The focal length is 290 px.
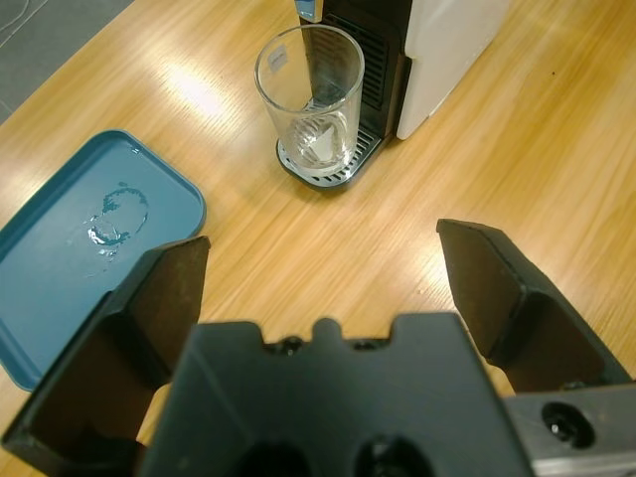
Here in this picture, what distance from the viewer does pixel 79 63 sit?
1.185ft

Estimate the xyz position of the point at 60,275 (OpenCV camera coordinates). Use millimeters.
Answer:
(-258, 18, 285)

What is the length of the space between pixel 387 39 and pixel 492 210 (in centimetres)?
17.0

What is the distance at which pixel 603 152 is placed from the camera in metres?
0.27

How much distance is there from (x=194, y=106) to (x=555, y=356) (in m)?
0.38

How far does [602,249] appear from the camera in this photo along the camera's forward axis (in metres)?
0.25

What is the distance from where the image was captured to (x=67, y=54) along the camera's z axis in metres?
1.40

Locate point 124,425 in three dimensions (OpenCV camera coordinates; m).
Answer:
(-0.049, 0.041, 0.072)

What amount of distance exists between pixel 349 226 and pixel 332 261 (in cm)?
3.8

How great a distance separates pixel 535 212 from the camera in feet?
0.87

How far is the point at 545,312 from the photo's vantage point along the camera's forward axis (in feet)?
0.23

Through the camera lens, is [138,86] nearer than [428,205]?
No

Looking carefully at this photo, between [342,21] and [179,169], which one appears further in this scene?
[179,169]

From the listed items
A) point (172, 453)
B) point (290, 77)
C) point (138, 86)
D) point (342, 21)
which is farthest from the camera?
point (138, 86)

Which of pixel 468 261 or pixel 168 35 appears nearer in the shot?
pixel 468 261

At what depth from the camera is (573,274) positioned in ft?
0.81

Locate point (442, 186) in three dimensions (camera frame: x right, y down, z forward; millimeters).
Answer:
(112, -68, 279)

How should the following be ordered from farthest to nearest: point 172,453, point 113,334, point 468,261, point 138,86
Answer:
point 138,86, point 468,261, point 113,334, point 172,453

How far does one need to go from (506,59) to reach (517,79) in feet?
0.09

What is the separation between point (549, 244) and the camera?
25.6cm

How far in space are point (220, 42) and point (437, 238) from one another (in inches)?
13.41

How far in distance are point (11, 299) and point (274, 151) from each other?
30.0 cm

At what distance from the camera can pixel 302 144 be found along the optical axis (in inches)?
8.65
